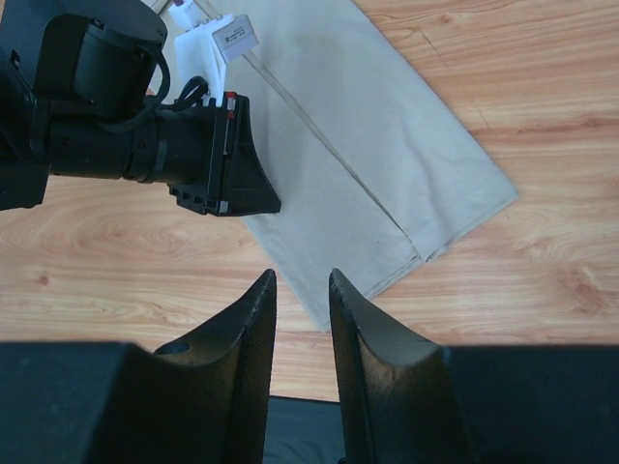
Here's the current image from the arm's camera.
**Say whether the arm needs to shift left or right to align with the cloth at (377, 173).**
right

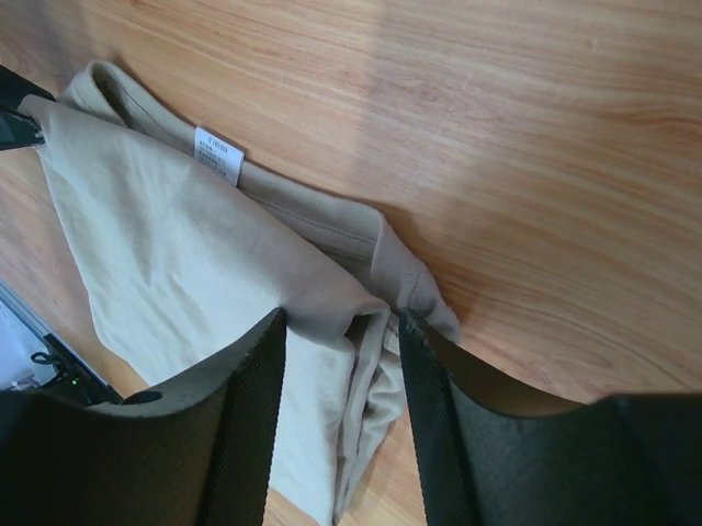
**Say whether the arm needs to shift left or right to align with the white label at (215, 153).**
left

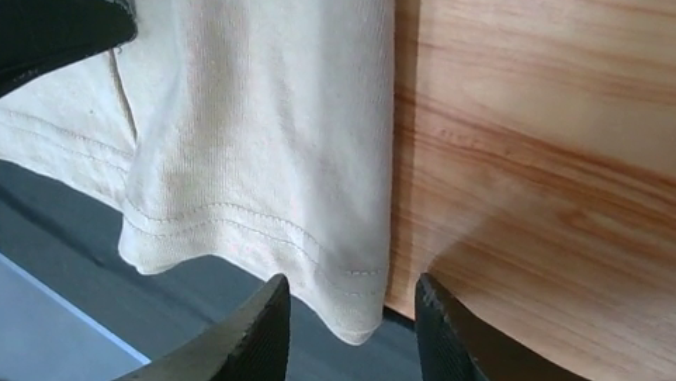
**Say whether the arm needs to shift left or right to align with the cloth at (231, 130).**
left

